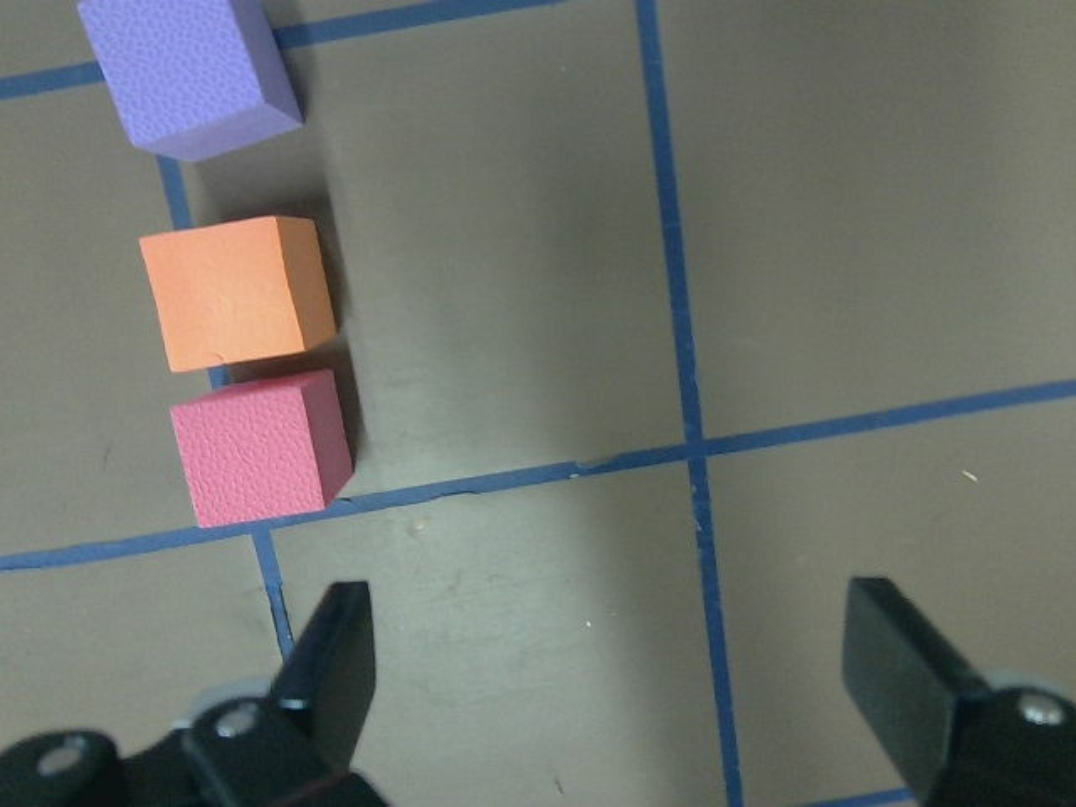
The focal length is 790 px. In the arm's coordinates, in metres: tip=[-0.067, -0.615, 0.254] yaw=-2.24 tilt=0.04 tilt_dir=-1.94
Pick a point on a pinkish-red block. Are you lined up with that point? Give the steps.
Pinkish-red block: pixel (263, 444)
Where the gripper would land: (565, 379)
Gap right in the picture ≈ -0.140 m
Gap up in the picture ≈ -0.018 m
Picture right, in the arm's axes = (cos(yaw), sin(yaw)) = (cos(-2.24), sin(-2.24)) = (-0.620, -0.784)
Picture up, in the arm's axes = (-sin(yaw), cos(yaw)) = (0.784, -0.620)
Move = gap right × picture right + gap up × picture up = -0.140 × (-0.620, -0.784) + (-0.018) × (0.784, -0.620) = (0.073, 0.121) m
Goal = tip + move = (-0.067, -0.615) + (0.073, 0.121) = (0.006, -0.494) m
Distance to move = √(0.073² + 0.121²) = 0.141 m
Lined up (within 0.02 m)? 0.141 ≥ 0.02, so no
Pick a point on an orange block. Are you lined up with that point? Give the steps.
Orange block: pixel (241, 293)
Where the gripper would land: (565, 379)
Gap right in the picture ≈ -0.144 m
Gap up in the picture ≈ 0.050 m
Picture right, in the arm's axes = (cos(yaw), sin(yaw)) = (cos(-2.24), sin(-2.24)) = (-0.620, -0.784)
Picture up, in the arm's axes = (-sin(yaw), cos(yaw)) = (0.784, -0.620)
Move = gap right × picture right + gap up × picture up = -0.144 × (-0.620, -0.784) + 0.050 × (0.784, -0.620) = (0.128, 0.082) m
Goal = tip + move = (-0.067, -0.615) + (0.128, 0.082) = (0.061, -0.533) m
Distance to move = √(0.128² + 0.082²) = 0.152 m
Lined up (within 0.02 m)? 0.152 ≥ 0.02, so no
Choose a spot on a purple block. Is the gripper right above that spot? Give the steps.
Purple block: pixel (199, 88)
Where the gripper would land: (565, 379)
Gap right in the picture ≈ -0.150 m
Gap up in the picture ≈ 0.135 m
Picture right, in the arm's axes = (cos(yaw), sin(yaw)) = (cos(-2.24), sin(-2.24)) = (-0.620, -0.784)
Picture up, in the arm's axes = (-sin(yaw), cos(yaw)) = (0.784, -0.620)
Move = gap right × picture right + gap up × picture up = -0.150 × (-0.620, -0.784) + 0.135 × (0.784, -0.620) = (0.199, 0.034) m
Goal = tip + move = (-0.067, -0.615) + (0.199, 0.034) = (0.132, -0.581) m
Distance to move = √(0.199² + 0.034²) = 0.202 m
Lined up (within 0.02 m)? 0.202 ≥ 0.02, so no
